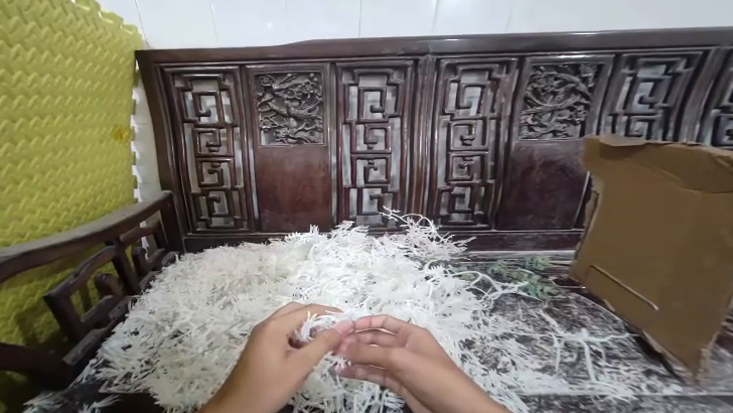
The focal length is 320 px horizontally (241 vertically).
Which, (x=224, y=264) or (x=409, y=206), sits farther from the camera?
(x=409, y=206)

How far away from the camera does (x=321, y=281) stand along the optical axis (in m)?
0.580

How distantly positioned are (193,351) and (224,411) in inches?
10.74

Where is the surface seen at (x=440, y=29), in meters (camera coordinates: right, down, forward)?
(0.415, -1.381, 1.976)

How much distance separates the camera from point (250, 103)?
26.26 inches

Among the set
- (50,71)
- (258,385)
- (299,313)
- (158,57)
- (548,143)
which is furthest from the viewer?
(548,143)

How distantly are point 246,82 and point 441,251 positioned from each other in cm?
65.1

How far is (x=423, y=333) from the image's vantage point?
0.304 meters

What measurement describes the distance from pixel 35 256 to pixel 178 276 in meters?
0.309

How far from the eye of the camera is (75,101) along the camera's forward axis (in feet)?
1.385

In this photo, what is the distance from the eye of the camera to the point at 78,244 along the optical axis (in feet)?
1.329

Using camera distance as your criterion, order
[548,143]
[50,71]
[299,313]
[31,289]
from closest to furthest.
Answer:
[299,313]
[50,71]
[31,289]
[548,143]

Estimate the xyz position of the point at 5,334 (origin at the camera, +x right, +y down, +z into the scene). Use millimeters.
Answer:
(-532, 253, 373)

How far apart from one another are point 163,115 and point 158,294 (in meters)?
0.516

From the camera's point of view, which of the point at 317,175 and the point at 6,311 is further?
the point at 317,175

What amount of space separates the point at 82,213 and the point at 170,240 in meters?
0.229

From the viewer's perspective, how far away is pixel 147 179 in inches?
30.50

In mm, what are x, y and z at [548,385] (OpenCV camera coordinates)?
(239, 320, 479)

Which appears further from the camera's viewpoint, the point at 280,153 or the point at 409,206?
the point at 409,206

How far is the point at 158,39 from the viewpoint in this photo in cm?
60.3

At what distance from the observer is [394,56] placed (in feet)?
2.226

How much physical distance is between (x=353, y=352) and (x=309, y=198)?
20.59 inches

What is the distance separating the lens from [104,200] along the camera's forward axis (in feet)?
1.984
